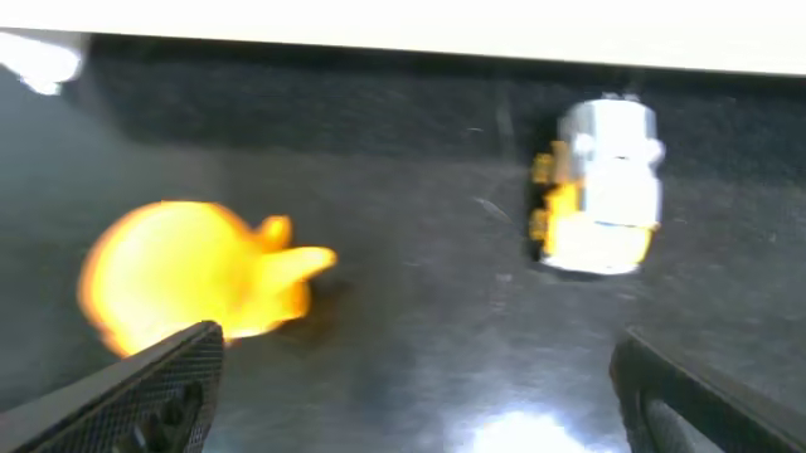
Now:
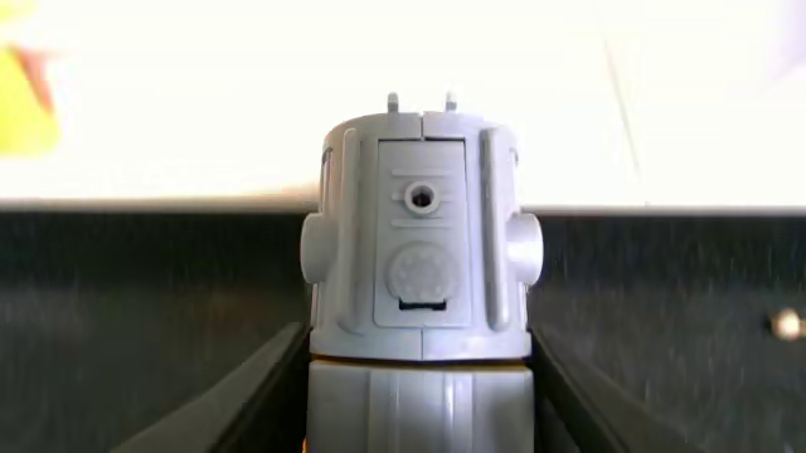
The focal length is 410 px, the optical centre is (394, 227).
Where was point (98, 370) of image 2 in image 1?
[354, 186]
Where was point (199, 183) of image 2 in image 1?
[485, 27]
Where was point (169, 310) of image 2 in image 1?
[400, 148]
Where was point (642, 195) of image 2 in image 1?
out of view
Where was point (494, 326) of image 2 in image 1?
moved
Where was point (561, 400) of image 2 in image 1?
on the gripper
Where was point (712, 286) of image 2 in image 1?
out of view
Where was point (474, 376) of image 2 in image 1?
moved
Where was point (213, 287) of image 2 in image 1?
[432, 134]
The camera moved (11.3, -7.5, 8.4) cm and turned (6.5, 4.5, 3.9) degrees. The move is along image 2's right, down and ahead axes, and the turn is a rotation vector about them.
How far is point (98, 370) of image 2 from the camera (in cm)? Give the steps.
Match in image 1: (354, 186)
Lens distortion: small
With the camera's turn undone = (354, 186) rotated by (-6.5, -4.5, -3.9) degrees = (320, 236)
Shift in x = 320 - 98 = 222 px
Pixels from centre = 320 - 394 = -74 px
Depth = (focal length * move right - pixels from centre * move ahead) / shift = (410 * 11.3 - (-74) * 8.4) / 222 = (4633 - (-621.6)) / 222 = 5254.6 / 222 = 23.7 cm
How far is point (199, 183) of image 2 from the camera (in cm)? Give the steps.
Match in image 1: (485, 27)
Lens distortion: small
With the camera's turn undone = (485, 27) rotated by (-6.5, -4.5, -3.9) degrees = (437, 80)
Shift in x = 437 - 199 = 238 px
Pixels from centre = 437 - 394 = 43 px
Depth = (focal length * move right - pixels from centre * move ahead) / shift = (410 * 11.3 - 43 * 8.4) / 238 = (4633 - 361.2) / 238 = 4271.8 / 238 = 17.9 cm
